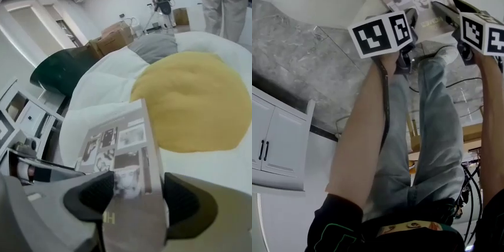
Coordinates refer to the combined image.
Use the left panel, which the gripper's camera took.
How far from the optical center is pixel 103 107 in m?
0.324

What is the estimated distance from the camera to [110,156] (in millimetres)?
119

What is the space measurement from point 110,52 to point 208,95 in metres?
2.118

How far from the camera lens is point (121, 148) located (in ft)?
0.384

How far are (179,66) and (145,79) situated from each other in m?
0.115

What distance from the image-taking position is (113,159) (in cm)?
11.5

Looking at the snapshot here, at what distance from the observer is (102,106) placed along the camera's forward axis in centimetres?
33.0

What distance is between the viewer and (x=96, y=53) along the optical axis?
1.540 m

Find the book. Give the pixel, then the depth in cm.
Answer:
(121, 150), 11.6 cm

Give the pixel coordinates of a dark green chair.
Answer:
(61,67)

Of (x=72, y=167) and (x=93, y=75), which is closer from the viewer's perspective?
(x=72, y=167)

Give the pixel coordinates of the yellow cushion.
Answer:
[197,102]

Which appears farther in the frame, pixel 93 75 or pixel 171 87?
pixel 93 75

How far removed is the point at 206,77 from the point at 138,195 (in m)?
0.263

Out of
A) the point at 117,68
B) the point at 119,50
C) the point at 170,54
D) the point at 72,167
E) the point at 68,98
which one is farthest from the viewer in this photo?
the point at 68,98

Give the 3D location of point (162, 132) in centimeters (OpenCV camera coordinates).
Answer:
(7.0, 1.3, 16.3)

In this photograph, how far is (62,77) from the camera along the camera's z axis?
99.3 cm

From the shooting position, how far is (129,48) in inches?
16.95

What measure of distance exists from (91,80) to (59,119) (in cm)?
78.4

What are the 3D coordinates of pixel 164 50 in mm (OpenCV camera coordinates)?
(159, -346, 313)
